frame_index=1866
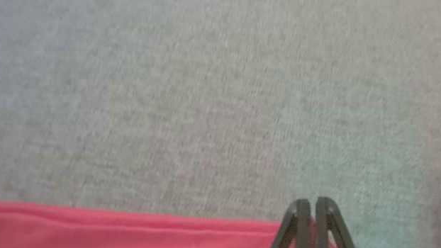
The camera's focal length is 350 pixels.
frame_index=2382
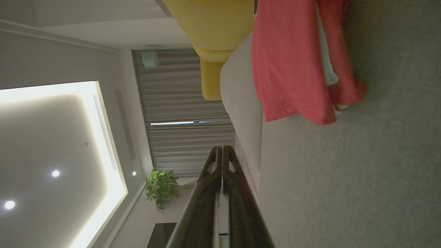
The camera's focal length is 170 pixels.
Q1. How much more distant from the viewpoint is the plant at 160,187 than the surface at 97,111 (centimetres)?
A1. 51.7 cm.

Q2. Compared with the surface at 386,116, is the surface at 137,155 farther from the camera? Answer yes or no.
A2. Yes.

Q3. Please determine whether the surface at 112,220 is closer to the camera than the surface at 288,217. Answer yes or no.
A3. No.

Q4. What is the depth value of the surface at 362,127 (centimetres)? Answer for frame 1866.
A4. 13.8 cm.

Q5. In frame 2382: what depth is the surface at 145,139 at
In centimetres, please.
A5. 391.0 cm.

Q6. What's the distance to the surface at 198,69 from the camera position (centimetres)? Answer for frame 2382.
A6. 347.2 cm.

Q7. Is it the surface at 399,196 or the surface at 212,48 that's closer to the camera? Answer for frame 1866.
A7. The surface at 399,196.

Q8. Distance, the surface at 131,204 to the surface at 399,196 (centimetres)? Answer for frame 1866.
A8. 9.5 cm.

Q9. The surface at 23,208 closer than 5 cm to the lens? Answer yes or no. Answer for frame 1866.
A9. No.

